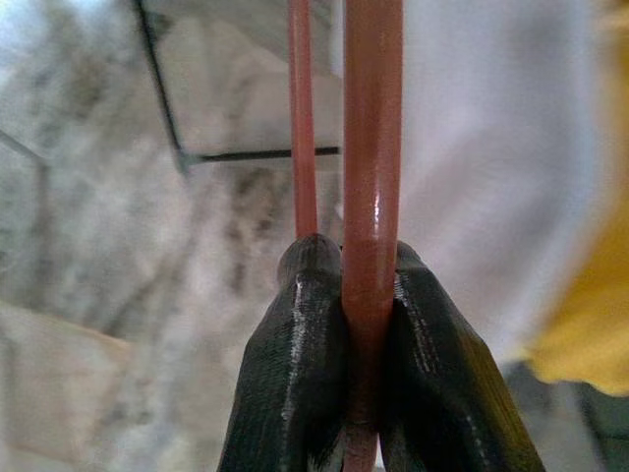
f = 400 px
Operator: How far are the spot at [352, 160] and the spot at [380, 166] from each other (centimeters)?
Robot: 0.5 cm
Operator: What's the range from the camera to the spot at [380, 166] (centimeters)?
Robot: 6.3 cm
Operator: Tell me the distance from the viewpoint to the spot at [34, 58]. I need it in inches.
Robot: 40.7 in
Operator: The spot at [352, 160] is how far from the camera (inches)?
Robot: 2.5 in
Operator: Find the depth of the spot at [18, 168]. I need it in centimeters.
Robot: 89.5 cm
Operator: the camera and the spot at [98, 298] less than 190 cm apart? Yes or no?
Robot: yes
